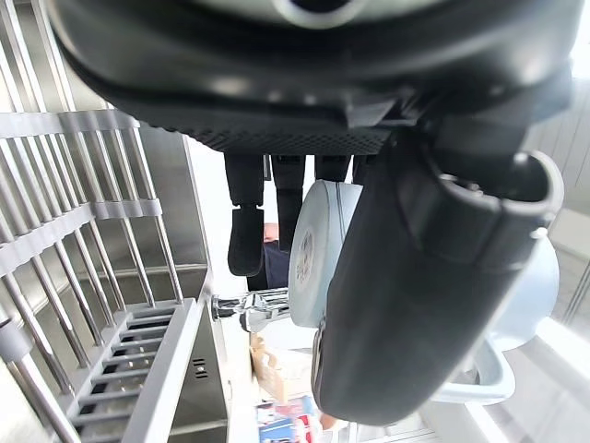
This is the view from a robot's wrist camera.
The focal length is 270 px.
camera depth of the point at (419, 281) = 54 mm
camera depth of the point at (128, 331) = 300 mm
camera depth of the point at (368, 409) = 75 mm
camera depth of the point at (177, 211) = 411 mm
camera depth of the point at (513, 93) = 46 mm
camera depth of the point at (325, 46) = 43 mm
